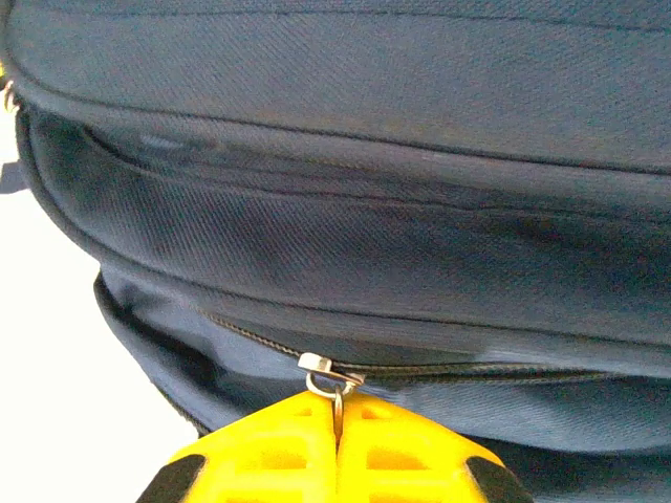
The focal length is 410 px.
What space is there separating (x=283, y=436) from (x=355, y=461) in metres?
0.015

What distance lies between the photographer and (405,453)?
0.072m

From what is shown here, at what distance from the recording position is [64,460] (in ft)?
0.790

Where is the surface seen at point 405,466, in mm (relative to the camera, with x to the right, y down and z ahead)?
(12, 37, 72)

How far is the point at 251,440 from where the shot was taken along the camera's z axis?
2.77 inches

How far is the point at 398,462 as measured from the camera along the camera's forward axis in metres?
0.072

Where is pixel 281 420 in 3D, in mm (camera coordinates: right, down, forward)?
(-10, 31, 76)

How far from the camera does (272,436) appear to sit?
71 millimetres

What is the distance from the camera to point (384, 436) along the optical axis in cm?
7.1

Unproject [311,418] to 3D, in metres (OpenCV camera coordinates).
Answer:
(-0.004, 0.031, 0.077)

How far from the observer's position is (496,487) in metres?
0.056

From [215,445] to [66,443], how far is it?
0.780ft

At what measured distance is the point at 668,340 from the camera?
0.085 meters

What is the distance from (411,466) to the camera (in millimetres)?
71
